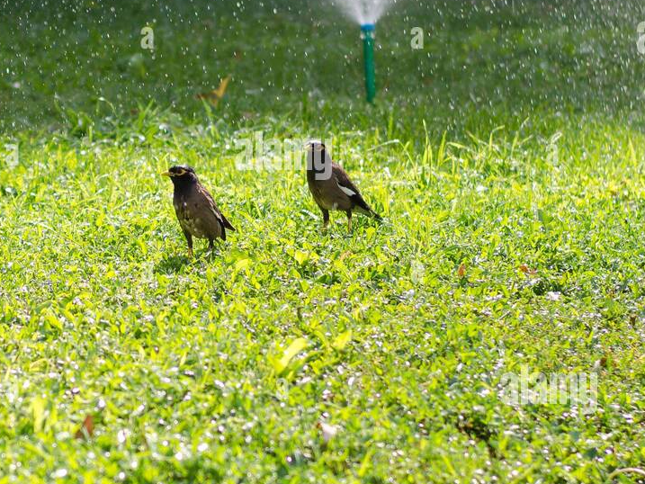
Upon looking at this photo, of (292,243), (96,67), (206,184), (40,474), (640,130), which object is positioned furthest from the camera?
(96,67)

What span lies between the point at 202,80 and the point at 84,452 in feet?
20.1

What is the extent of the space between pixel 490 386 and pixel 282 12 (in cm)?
791

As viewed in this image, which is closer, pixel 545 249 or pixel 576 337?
pixel 576 337

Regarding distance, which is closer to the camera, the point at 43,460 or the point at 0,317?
the point at 43,460

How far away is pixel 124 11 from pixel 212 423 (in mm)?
8216

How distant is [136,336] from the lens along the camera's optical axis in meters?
4.11

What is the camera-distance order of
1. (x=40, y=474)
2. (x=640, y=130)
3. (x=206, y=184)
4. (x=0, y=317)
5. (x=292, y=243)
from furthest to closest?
1. (x=640, y=130)
2. (x=206, y=184)
3. (x=292, y=243)
4. (x=0, y=317)
5. (x=40, y=474)

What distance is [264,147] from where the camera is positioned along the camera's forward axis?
692cm

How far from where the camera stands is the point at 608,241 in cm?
532

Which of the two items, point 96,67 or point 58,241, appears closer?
point 58,241

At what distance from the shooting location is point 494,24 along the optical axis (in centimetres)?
1090

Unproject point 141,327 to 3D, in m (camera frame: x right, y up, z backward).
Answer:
(-0.63, -0.29, -4.15)

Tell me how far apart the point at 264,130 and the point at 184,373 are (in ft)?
12.2

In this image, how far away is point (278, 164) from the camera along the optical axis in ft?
21.6

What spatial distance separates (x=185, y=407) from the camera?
3.53 m

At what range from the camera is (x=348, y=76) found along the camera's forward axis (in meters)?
9.24

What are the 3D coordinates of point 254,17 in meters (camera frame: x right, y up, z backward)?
(-0.64, 2.09, -11.07)

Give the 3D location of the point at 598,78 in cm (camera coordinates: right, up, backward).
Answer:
(213, 126, -932)

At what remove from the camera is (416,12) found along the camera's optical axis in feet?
37.3

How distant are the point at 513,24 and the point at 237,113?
12.7ft

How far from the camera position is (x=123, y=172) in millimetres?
6377

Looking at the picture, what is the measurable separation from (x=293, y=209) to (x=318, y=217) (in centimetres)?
15
